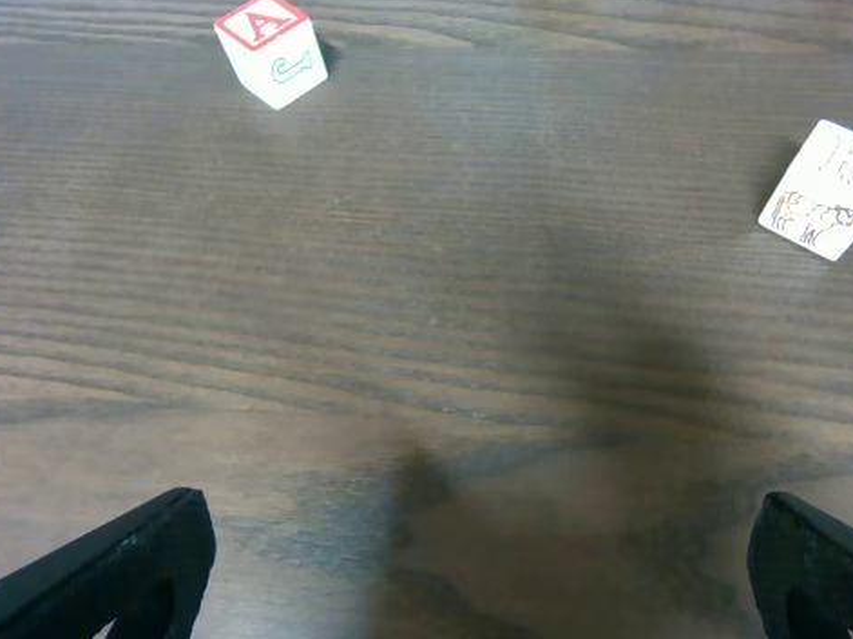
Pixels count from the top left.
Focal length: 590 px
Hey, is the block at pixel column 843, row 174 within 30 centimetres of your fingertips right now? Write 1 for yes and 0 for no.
1
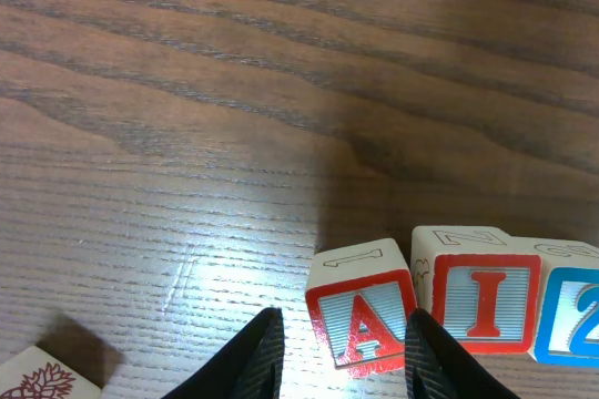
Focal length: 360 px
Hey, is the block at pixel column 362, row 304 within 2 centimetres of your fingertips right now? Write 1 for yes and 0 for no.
1
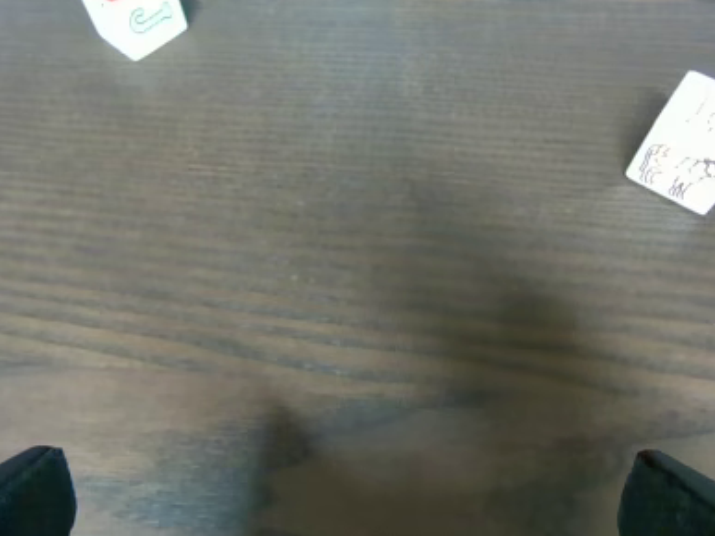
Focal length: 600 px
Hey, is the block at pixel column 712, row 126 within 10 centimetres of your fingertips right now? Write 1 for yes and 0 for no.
0
